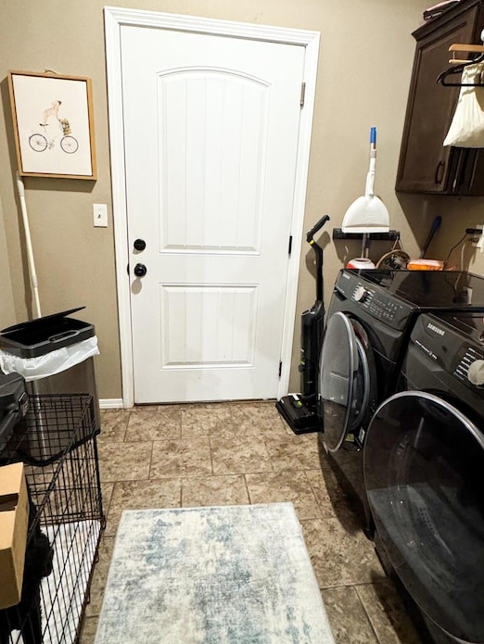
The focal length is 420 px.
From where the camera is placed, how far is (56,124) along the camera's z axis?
2.16 metres

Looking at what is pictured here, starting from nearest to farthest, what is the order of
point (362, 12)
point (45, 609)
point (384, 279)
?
point (45, 609), point (384, 279), point (362, 12)

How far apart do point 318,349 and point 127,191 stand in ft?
4.50

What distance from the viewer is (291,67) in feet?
7.40

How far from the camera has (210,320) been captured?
259 centimetres

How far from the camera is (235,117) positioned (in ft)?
7.52

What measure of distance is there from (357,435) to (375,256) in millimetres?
1372

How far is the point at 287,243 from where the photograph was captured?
2508 millimetres

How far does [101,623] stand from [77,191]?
1.95 metres

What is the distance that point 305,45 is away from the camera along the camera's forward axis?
2228 mm

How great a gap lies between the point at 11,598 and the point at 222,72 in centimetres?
233

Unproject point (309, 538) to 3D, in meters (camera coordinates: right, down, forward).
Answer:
(0.27, 0.88, 1.65)

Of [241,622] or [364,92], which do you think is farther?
[364,92]

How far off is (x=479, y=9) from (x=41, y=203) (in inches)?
86.5

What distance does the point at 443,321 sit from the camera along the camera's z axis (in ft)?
3.91

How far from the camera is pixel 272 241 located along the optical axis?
249 cm

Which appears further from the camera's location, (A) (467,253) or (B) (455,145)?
(A) (467,253)

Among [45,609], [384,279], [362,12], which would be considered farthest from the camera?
[362,12]

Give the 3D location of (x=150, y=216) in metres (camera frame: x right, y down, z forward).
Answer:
(-0.50, -0.58, 2.37)

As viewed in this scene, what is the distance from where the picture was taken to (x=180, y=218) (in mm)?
2401

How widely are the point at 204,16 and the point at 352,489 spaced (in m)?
2.41

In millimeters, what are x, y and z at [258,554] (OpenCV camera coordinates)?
(64, 894, 1564)
